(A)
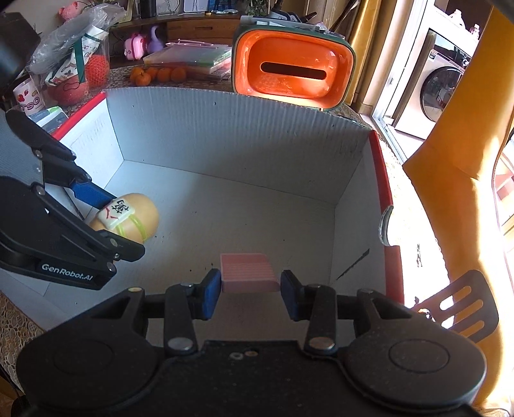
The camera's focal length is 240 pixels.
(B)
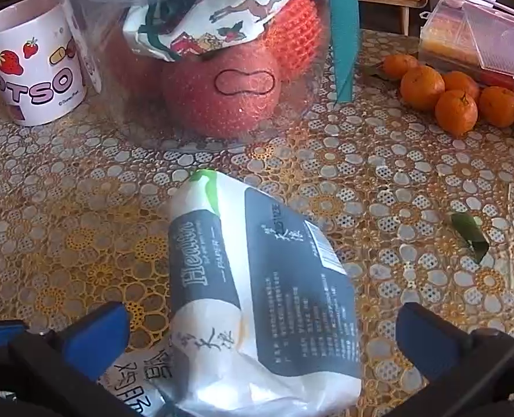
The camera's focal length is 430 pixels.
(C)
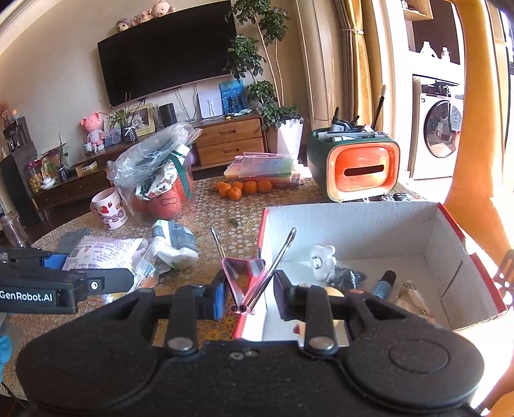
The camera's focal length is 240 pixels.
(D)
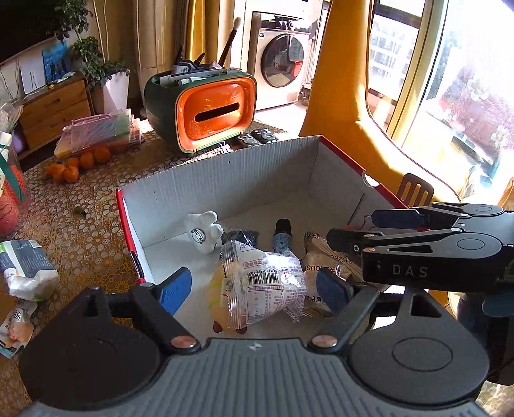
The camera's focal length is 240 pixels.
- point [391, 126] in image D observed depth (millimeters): 898
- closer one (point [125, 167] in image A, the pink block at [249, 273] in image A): pink block at [249, 273] in image A
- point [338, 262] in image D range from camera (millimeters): 251
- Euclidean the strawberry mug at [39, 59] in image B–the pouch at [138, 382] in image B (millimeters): 263
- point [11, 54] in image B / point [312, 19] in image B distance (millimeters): 240
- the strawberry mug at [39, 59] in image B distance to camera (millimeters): 301
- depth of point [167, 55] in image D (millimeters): 1273
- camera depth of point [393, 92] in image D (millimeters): 1831
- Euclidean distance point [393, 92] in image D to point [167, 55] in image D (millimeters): 2013
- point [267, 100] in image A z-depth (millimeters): 186
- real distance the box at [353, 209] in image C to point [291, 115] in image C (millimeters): 1534
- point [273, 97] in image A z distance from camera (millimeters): 349
